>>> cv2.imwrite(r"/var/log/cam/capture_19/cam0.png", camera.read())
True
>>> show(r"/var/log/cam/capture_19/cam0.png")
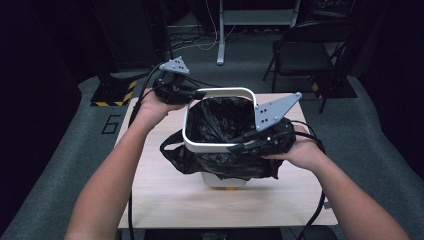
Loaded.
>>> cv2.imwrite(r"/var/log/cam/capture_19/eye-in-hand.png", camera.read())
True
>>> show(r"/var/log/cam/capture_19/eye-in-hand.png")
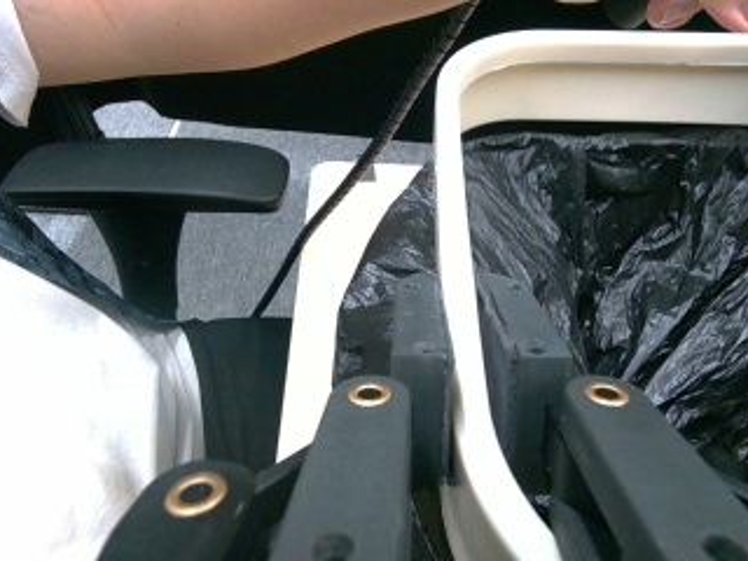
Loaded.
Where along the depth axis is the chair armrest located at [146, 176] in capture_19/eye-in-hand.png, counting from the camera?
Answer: 489 mm.
